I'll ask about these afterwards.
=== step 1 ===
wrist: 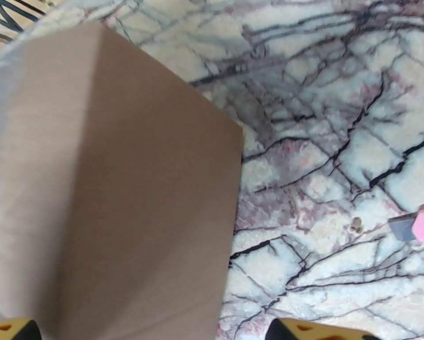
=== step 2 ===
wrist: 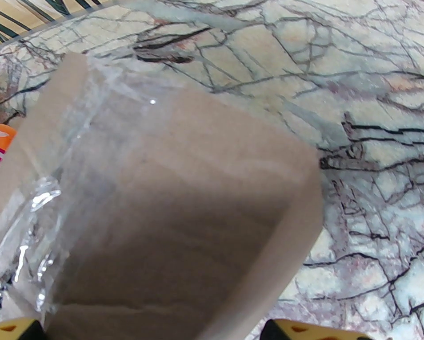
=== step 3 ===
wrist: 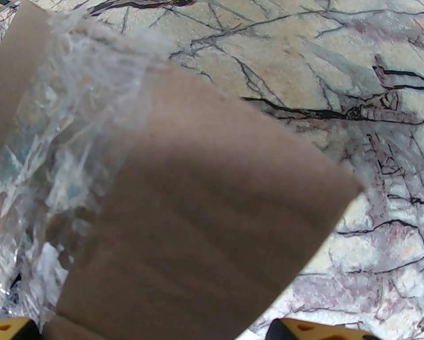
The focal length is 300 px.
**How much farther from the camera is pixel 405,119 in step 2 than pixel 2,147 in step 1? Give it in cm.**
11.6 centimetres

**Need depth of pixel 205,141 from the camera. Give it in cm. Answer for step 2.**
8.6 centimetres

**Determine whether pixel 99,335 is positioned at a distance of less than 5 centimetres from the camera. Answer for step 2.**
nope

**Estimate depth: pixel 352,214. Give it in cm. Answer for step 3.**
18.7 centimetres

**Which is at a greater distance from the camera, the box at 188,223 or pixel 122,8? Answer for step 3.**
pixel 122,8

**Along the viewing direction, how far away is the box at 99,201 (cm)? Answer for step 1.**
10.5 centimetres

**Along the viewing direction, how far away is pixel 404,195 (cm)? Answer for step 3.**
17.3 centimetres

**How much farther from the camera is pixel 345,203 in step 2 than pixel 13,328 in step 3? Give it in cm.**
15.8 centimetres

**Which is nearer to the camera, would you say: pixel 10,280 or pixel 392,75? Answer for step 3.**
pixel 10,280

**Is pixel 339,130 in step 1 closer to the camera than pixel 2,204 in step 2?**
nope

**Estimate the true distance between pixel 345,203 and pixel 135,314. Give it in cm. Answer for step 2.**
19.7 centimetres

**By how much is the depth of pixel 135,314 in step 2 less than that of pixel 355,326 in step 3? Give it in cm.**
9.8 centimetres

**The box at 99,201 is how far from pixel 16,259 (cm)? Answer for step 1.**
4.4 centimetres

